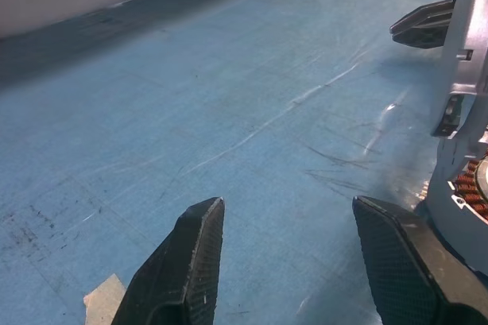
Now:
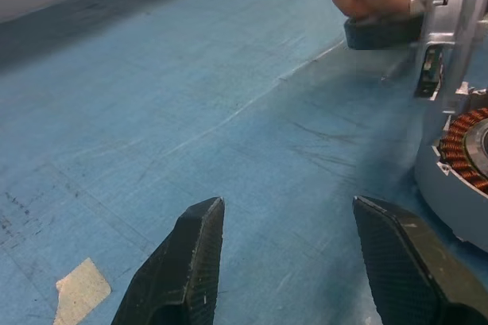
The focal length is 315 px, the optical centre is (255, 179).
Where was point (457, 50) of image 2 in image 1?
[476, 103]
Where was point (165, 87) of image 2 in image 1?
[183, 105]
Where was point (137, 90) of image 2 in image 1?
[155, 107]
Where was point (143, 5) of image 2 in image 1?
[158, 21]
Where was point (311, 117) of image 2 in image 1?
[326, 141]
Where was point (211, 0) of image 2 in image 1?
[225, 19]
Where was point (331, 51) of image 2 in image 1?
[343, 76]
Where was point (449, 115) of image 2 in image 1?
[469, 159]
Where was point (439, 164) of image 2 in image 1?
[453, 197]
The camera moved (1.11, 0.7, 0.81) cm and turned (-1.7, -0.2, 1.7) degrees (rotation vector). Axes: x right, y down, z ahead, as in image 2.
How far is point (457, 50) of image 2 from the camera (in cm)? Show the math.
Match in image 1: (476, 103)
Lens distortion: small
Corrected for the turn = (476, 103) rotated by (1.7, 0.2, -1.7) degrees = (477, 86)
Parallax in y = 86 − 50 = 36 px
Pixels from centre = 86 − 179 = -93 px
Depth = (focal length × move down − pixels from centre × move ahead) / parallax = (315 × 0.7 − (-93) × 0.81) / 36 = (220.5 − (-75.33)) / 36 = 295.83 / 36 = 8.2 cm
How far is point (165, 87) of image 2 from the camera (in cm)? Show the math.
Match in image 1: (183, 105)
Lens distortion: small
Corrected for the turn = (183, 105) rotated by (1.7, 0.2, -1.7) degrees = (181, 97)
Parallax in x = 181 − 165 = 16 px
Pixels from centre = 181 − 255 = -74 px
Depth = (focal length × move right − pixels from centre × move ahead) / parallax = (315 × 1.11 − (-74) × 0.81) / 16 = (349.65 − (-59.94)) / 16 = 409.59 / 16 = 25.6 cm
